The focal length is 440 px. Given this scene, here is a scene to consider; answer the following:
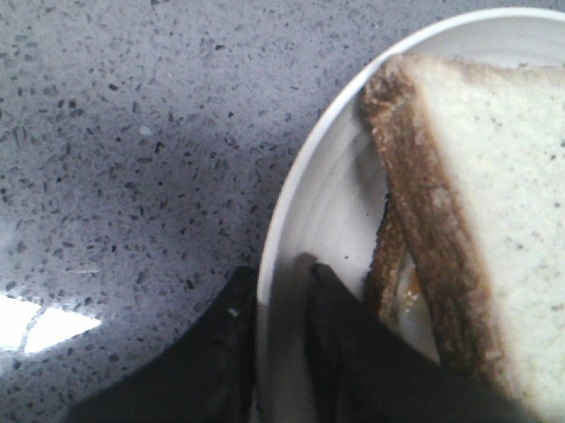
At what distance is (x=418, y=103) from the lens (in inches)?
4.18

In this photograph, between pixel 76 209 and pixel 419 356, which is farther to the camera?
pixel 76 209

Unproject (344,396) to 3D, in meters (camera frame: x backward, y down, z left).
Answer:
(-0.071, 0.029, -0.010)

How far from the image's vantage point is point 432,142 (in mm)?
103

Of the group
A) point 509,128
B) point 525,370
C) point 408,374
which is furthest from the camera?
point 509,128

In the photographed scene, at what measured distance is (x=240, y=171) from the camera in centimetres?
13.3

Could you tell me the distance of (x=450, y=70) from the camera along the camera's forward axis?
113 millimetres

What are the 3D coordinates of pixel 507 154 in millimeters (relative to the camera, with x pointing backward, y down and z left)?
(-108, -14, -55)

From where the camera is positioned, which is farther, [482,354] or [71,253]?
[71,253]

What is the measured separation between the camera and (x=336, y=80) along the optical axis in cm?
14.5

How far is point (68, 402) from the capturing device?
11.4cm

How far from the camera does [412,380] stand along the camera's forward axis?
0.064 meters

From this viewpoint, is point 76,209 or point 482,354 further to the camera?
point 76,209

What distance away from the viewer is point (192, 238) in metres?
0.127

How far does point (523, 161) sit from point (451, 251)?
0.033 m

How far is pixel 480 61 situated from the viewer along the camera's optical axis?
145 mm

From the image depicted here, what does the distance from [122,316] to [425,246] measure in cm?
8.0

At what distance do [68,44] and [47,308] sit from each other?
0.235ft

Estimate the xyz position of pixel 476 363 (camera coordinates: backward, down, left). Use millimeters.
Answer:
(-91, 31, -39)

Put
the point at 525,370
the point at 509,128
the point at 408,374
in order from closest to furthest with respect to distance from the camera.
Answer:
the point at 408,374, the point at 525,370, the point at 509,128

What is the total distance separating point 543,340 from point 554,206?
1.33 inches

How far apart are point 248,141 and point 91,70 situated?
0.048 meters
